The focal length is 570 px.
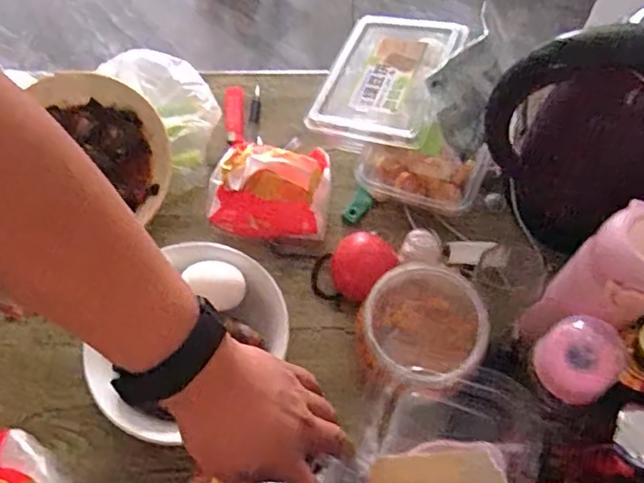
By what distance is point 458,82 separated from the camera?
50.3cm

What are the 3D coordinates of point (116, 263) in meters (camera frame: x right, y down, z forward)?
(-0.109, 0.012, 0.312)

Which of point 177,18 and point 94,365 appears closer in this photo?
point 94,365

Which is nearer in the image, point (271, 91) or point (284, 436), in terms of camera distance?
point (284, 436)

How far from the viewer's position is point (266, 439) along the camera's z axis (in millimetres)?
377

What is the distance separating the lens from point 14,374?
550 mm

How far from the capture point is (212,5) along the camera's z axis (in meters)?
1.42

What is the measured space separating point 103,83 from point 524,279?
469 mm

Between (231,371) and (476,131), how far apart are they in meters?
0.31

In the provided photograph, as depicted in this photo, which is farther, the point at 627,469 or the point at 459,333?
the point at 459,333

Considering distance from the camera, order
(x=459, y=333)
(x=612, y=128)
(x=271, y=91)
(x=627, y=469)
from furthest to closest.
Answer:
1. (x=271, y=91)
2. (x=459, y=333)
3. (x=612, y=128)
4. (x=627, y=469)

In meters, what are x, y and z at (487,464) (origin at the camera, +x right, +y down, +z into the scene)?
(0.093, 0.126, 0.322)

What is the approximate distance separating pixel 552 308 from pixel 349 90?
275 mm

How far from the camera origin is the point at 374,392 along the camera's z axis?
1.773ft

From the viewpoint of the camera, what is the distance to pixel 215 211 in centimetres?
58.1

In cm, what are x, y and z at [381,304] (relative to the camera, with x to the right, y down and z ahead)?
(5.8, 6.0, 55.2)

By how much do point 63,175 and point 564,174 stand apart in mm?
429

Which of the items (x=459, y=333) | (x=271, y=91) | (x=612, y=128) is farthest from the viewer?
(x=271, y=91)

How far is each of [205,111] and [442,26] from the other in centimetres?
26.2

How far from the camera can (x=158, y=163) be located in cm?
61.3

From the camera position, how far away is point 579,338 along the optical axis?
38.4 cm

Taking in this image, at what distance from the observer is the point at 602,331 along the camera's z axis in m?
0.38
